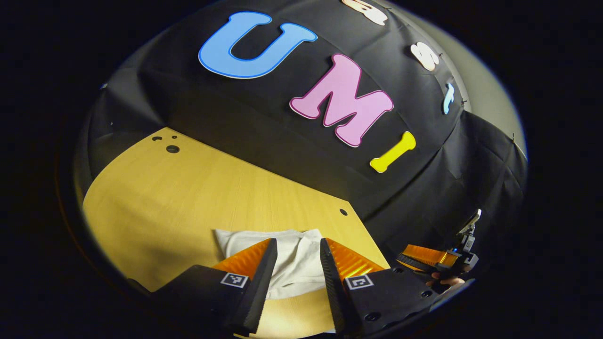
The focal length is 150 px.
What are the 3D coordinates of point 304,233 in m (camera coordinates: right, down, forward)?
(0.011, 0.222, 0.443)

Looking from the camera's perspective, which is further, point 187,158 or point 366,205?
point 366,205

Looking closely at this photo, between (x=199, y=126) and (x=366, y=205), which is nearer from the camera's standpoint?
(x=199, y=126)

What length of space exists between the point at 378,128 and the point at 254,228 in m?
0.594

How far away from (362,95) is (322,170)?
405 mm

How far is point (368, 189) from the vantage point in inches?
31.98

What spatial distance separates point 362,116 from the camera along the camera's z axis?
0.484 m

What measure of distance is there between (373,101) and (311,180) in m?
0.486

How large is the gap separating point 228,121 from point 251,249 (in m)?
0.501

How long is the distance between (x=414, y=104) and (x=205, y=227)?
0.873 m

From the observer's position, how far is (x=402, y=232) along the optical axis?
0.707 meters

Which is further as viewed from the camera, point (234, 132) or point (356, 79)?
point (234, 132)

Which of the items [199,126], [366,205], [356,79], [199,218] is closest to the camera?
[199,218]

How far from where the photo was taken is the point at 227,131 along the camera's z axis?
1.636 ft

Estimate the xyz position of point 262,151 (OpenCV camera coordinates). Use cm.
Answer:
(-15.6, -9.4, 58.6)

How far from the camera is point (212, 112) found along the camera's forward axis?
42.4 cm

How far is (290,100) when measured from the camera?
0.423 metres

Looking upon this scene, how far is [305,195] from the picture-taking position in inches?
27.72

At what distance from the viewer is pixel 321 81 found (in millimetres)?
381

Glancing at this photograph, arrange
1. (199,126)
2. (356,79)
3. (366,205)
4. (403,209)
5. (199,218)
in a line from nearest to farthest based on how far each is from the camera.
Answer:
(199,218) → (356,79) → (199,126) → (403,209) → (366,205)

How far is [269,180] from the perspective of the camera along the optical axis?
64.7 centimetres

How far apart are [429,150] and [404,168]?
20.5 centimetres

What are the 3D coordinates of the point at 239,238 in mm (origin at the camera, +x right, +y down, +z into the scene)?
(-142, 173, 297)
